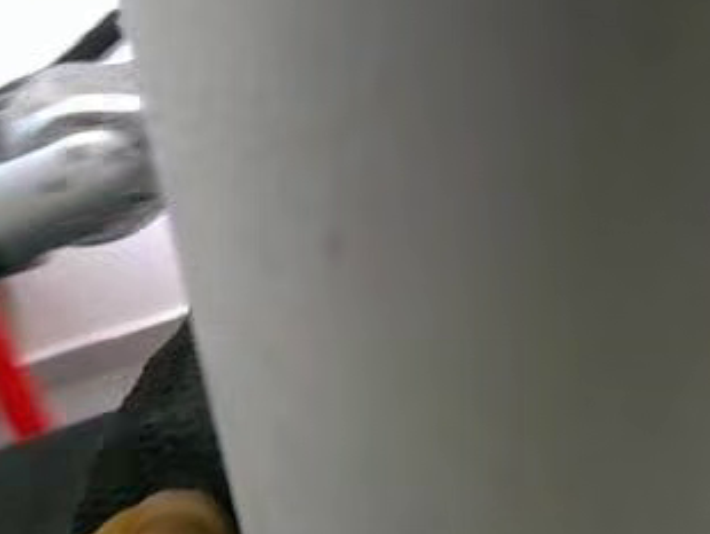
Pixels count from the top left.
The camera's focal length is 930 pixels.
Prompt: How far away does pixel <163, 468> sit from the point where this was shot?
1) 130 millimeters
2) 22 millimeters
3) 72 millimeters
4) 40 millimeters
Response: 3)

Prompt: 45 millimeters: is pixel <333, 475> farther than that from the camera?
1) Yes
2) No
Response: 1)

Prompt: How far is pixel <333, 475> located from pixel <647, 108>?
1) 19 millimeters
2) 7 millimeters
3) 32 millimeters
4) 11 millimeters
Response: 3)

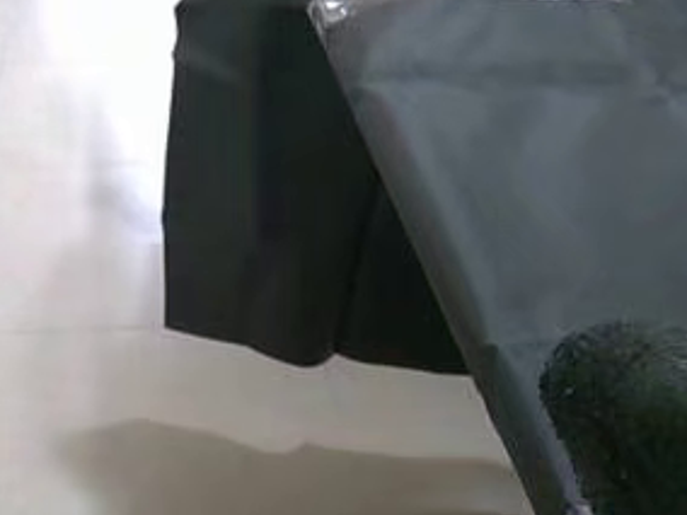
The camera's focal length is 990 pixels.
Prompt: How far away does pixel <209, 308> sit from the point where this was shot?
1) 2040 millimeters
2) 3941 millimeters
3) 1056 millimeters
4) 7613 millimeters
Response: 3)

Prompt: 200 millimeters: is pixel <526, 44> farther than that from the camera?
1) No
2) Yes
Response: 2)

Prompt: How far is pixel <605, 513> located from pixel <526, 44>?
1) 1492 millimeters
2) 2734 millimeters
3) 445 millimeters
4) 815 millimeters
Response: 3)

